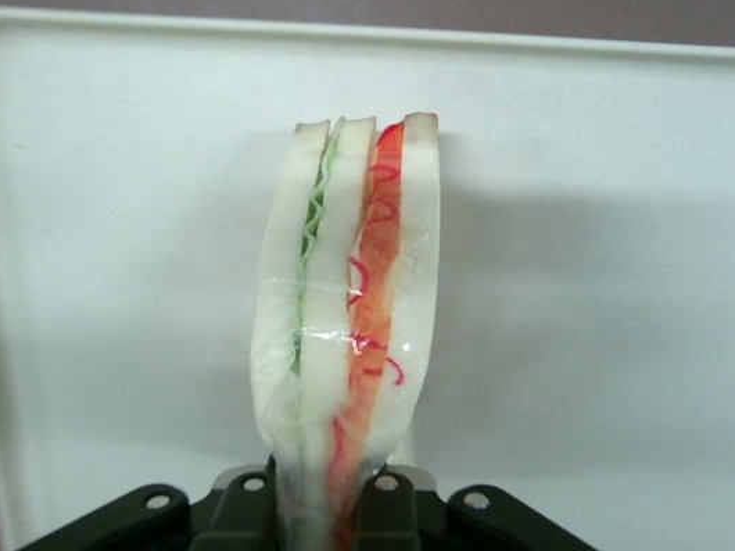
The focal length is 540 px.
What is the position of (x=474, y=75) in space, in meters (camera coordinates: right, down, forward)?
(0.040, -0.074, 0.199)

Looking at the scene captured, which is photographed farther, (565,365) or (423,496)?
(565,365)

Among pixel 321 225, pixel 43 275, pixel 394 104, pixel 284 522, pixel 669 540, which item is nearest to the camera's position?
pixel 284 522

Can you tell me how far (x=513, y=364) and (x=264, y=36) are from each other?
16.5 centimetres

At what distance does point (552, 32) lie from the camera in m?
0.194

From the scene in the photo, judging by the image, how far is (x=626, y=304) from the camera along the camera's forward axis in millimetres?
222

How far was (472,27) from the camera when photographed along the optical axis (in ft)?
0.637

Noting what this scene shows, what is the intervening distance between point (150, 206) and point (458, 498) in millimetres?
166

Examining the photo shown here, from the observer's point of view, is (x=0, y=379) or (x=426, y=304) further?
(x=0, y=379)

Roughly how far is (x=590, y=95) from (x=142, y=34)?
0.552 feet

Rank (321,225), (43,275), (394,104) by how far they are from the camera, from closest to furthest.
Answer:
(321,225) < (394,104) < (43,275)

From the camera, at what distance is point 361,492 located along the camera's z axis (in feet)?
0.381

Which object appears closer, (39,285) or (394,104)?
(394,104)

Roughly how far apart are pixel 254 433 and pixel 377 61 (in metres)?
0.167

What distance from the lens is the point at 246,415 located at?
242mm

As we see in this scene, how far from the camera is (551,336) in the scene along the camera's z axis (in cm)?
22.7

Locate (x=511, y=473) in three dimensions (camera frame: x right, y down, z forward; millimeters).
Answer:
(66, 91, 247)

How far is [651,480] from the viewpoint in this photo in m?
0.246

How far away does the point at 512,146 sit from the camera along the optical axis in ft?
0.674

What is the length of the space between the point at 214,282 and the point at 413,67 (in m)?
0.117

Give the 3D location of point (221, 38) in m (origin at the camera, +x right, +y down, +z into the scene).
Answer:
(-0.054, -0.088, 0.198)

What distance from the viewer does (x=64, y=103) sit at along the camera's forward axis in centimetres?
20.6

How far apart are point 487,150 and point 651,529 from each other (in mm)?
197
